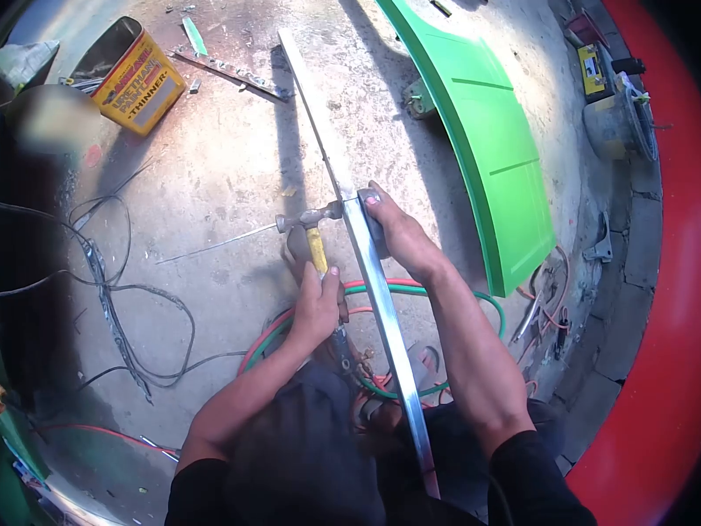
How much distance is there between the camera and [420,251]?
1.008ft

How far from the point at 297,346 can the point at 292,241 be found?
21.7 cm

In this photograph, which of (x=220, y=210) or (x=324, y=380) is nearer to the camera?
(x=324, y=380)

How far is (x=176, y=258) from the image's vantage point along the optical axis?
48.7 centimetres

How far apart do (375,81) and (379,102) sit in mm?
59

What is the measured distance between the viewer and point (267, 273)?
545 millimetres

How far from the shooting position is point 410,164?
1.889 ft

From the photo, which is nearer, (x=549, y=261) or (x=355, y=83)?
(x=355, y=83)

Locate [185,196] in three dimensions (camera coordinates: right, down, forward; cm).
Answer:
(-34.4, -14.4, 47.3)

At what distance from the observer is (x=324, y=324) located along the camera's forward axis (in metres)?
0.36

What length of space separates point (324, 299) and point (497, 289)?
0.42 metres

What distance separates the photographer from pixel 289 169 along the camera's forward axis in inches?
20.31

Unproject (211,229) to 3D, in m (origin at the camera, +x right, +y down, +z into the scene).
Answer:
(-0.286, -0.073, 0.498)

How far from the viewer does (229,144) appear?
480 mm

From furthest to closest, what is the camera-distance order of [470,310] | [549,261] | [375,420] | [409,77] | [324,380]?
[549,261] > [375,420] > [409,77] > [324,380] > [470,310]

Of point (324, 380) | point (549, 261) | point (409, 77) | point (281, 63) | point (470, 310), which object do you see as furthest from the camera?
point (549, 261)

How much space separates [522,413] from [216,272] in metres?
0.59

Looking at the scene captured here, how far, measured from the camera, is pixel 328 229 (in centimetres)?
56.0

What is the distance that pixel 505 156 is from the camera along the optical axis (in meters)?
0.53

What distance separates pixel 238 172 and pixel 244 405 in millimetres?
434

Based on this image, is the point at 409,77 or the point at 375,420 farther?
the point at 375,420

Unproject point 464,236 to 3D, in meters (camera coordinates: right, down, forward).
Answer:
(0.286, -0.069, 0.628)

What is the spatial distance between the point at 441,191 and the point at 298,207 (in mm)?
335
